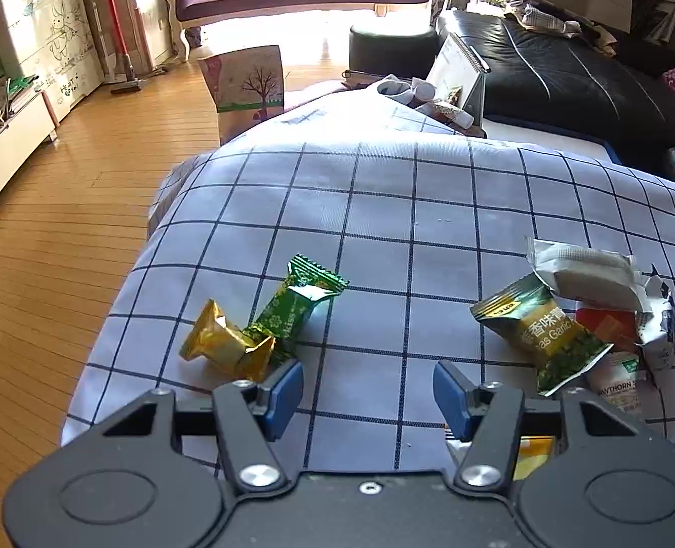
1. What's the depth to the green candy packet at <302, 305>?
The camera is 185 mm from the green candy packet at <302, 305>.
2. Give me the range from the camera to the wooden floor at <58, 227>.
Roughly 1172 mm.
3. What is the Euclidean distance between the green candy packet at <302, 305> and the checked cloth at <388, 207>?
My estimate is 95 mm.
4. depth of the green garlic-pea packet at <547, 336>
Depth: 161 mm.
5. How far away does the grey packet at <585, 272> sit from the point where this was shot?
Approximately 173 mm.
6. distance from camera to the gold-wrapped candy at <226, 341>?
I'd estimate 172 mm.
